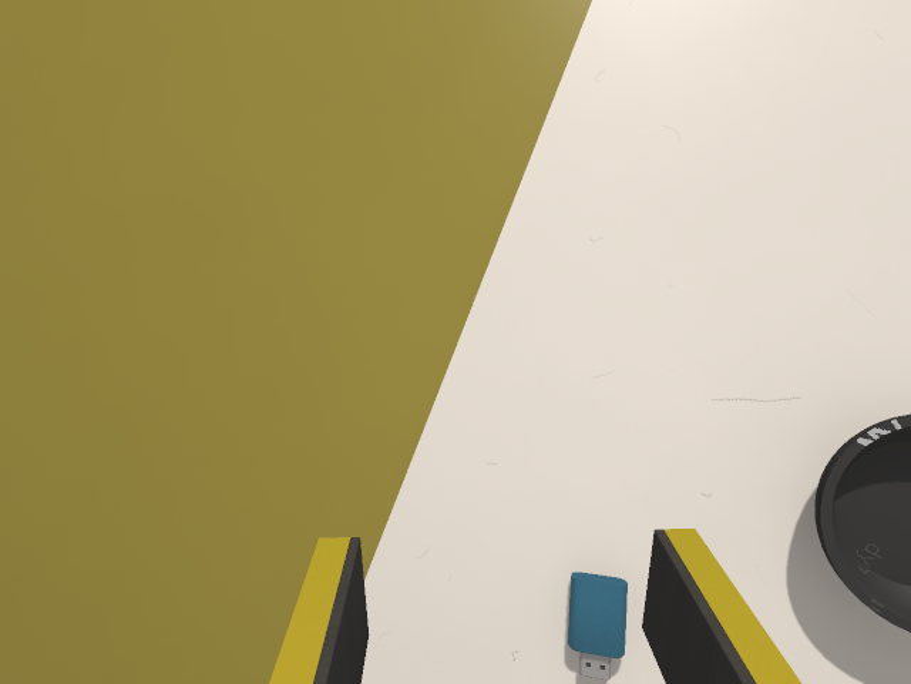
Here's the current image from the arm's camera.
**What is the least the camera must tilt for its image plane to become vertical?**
77°

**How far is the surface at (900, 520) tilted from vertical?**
90°

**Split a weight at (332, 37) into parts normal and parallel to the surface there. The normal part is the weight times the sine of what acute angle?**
90°

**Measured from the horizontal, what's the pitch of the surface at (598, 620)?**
0°

